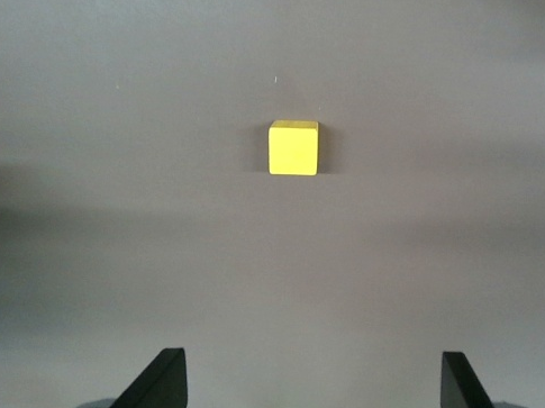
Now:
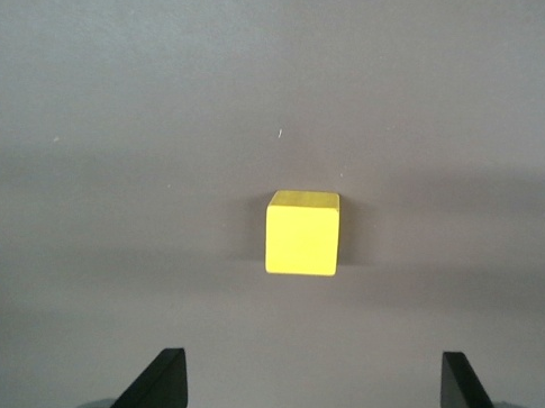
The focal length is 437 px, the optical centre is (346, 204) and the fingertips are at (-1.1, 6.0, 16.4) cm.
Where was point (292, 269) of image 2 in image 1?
[287, 171]
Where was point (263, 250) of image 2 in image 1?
[265, 163]
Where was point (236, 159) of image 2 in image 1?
[245, 98]
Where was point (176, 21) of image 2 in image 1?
[201, 1]
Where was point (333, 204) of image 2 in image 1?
[313, 126]
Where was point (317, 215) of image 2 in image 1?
[301, 134]
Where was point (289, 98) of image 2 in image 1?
[281, 54]
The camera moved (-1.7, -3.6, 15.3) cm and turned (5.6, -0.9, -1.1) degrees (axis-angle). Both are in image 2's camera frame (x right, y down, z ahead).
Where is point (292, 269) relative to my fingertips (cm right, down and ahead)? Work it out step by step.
Match in image 1: (287, 171)
Lens distortion: small
Without the rotation = (287, 171) rotated by (-5.6, 0.9, 1.1) degrees = (294, 213)
Disparity in y = 213 - 269 = -56 px
Pixels from centre = 213 - 204 = 9 px
Depth = (focal length × move down - pixels from centre × move ahead) / disparity = (437 × (-3.6) - 9 × 15.3) / (-56) = (-1573.2 - 137.7) / (-56) = -1710.9 / (-56) = 30.6 cm
Right of the camera = (x - centre x) × depth / focal length = (292 - 346) × 30.6 / 437 = -3.8 cm
Down from the camera = (y - centre y) × depth / focal length = (269 - 204) × 30.6 / 437 = 4.6 cm
From the fingertips = (right, down, depth) - fingertips = (-3.8, 4.6, 30.6) - (-1.1, 6.0, 16.4) = (-2.7, -1.4, 14.2) cm
Between the fingers? no
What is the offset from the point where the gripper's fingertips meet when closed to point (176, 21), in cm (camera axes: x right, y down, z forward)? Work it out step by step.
Match in image 1: (201, 1)
Lens distortion: small
Without the rotation = (201, 1) rotated by (-5.6, 0.9, 1.1) degrees = (217, 49)
Disparity in x = 217 - 176 = 41 px
Pixels from centre = 217 - 346 = -129 px
Depth = (focal length × move right - pixels from centre × move ahead) / disparity = (437 × (-1.7) - (-129) × 15.3) / 41 = (-742.9 - (-1973.7)) / 41 = 1230.8 / 41 = 30.0 cm
Right of the camera ≈ -11.8 cm
Down from the camera ≈ -12.7 cm
From the fingertips = (right, down, depth) - fingertips = (-11.8, -12.7, 30.0) - (-1.1, 6.0, 16.4) = (-10.7, -18.7, 13.6) cm
Between the fingers? no
